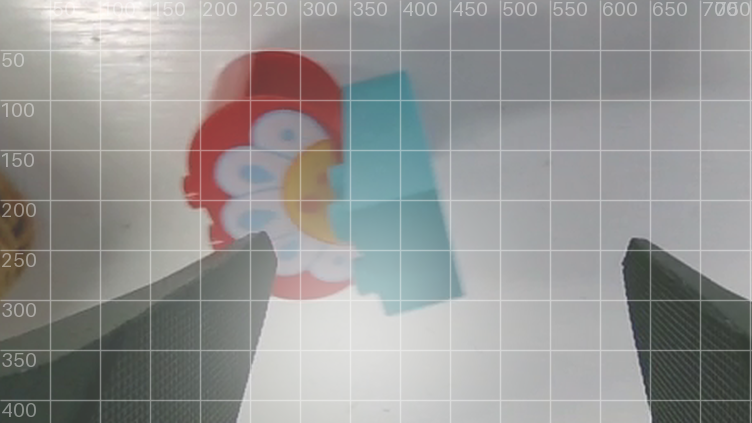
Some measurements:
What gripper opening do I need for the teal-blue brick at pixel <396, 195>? I'd put it at 23 millimetres.
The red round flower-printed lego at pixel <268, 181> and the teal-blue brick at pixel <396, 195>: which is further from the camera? The red round flower-printed lego is the farther one.
